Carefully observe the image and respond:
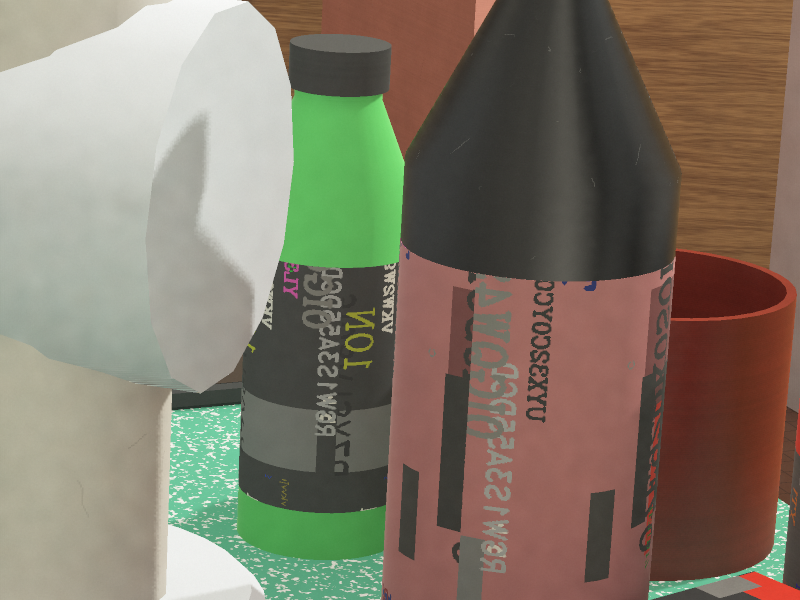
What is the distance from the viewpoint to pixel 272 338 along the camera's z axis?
0.822m

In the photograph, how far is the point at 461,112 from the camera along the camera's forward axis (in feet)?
2.216

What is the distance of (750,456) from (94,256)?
0.274 m

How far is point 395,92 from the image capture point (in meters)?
3.127

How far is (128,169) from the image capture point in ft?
2.052

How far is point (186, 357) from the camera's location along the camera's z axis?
0.658 metres

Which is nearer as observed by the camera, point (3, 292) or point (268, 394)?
point (3, 292)

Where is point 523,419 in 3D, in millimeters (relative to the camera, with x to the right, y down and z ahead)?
(30, 29, 677)

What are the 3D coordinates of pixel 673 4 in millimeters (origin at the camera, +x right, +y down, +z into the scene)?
(344, -371, 3497)

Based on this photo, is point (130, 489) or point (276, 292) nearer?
point (130, 489)

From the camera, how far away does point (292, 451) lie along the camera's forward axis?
82.8cm

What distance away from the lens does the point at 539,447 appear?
0.679m

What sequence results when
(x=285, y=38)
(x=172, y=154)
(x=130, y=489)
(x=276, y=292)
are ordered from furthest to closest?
(x=285, y=38) → (x=276, y=292) → (x=130, y=489) → (x=172, y=154)

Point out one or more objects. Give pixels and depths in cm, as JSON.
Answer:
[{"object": "bottle", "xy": [327, 318], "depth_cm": 81.5}]

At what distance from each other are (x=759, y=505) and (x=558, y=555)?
6.76 inches

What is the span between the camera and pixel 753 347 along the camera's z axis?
82.3cm

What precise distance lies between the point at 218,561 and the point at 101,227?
13.7 centimetres

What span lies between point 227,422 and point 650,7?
2.601 m
